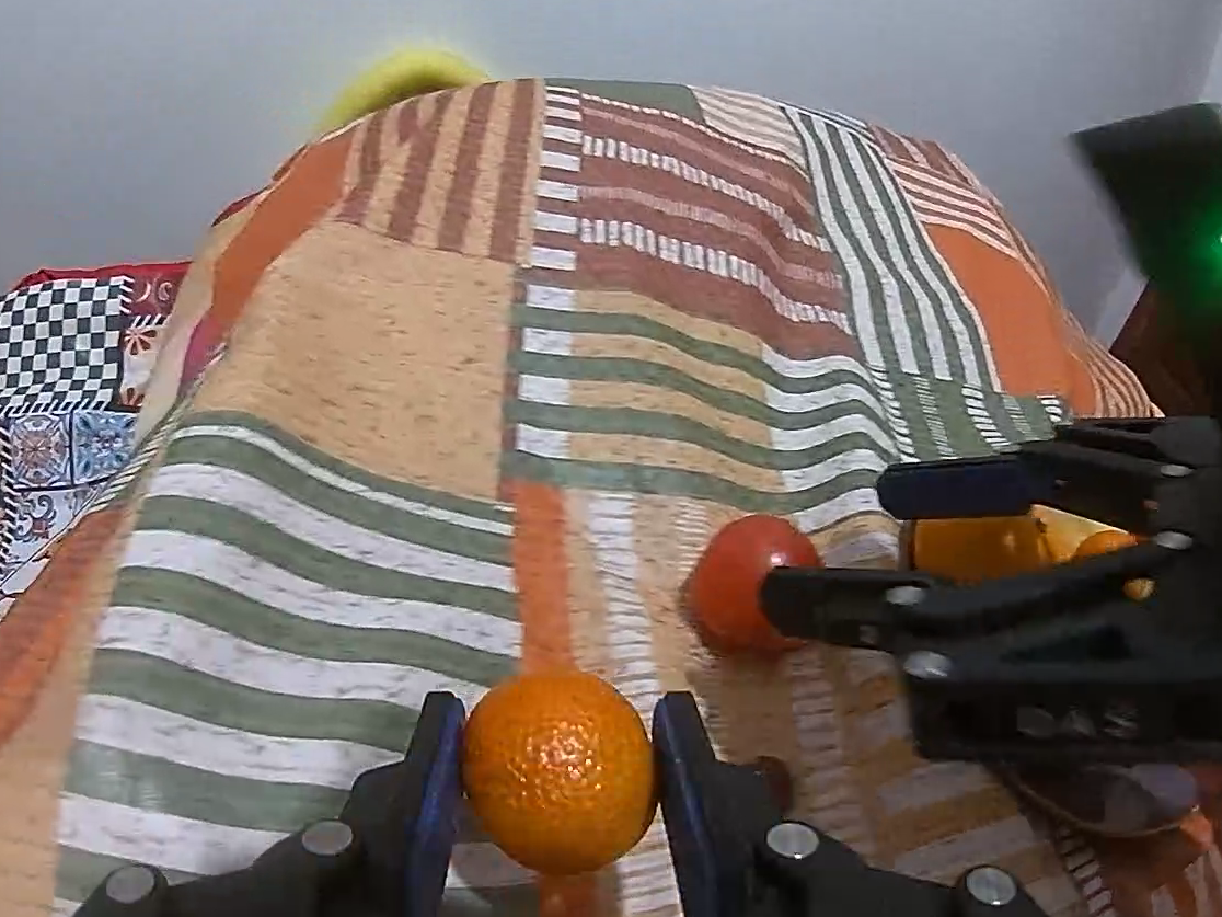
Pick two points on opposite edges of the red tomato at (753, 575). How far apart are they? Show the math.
Physical size ≈ 4.7 cm
Opposite edges: (729, 651), (772, 516)
Apparent size = √((772 - 729)² + (651 - 516)²) = 142 px
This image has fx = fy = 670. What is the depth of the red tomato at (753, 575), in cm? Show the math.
Distance from the camera = focal length · physical size / apparent size = 670 · 4.7 / 142 = 22.2 cm
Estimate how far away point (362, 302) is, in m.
0.251
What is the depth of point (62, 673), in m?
0.129
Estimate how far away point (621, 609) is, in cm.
22.5
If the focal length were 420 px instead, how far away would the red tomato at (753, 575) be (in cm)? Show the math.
Distance from the camera = focal length · physical size / apparent size = 420 · 4.7 / 142 = 13.9 cm
